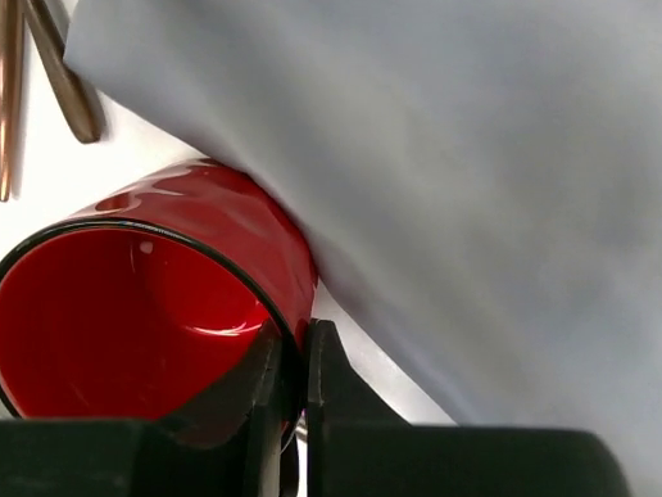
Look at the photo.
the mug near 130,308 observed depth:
19.2 cm.
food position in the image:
Food not visible.
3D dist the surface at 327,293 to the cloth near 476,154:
8.1 cm.
